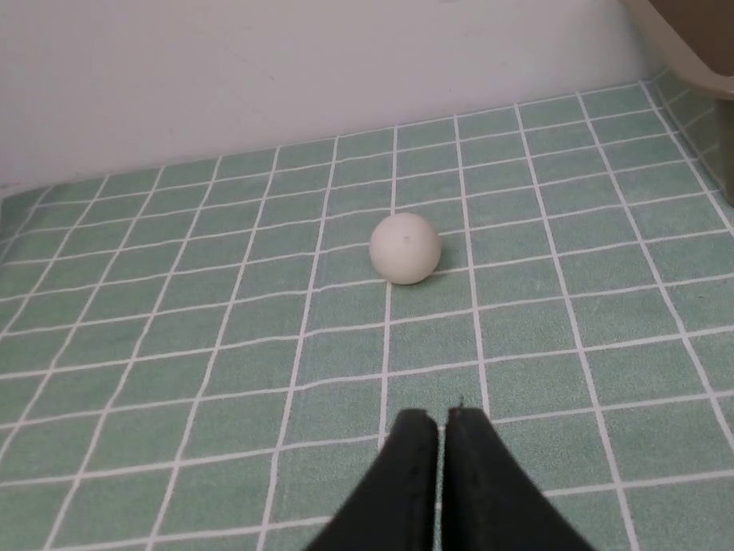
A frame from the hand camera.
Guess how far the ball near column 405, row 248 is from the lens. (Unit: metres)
0.387
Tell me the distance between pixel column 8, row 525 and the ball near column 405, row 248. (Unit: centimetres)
22.5
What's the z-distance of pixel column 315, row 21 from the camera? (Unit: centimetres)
54.2
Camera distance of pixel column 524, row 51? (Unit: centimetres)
54.6
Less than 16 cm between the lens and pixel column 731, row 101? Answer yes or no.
no
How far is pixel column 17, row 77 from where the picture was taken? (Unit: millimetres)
585
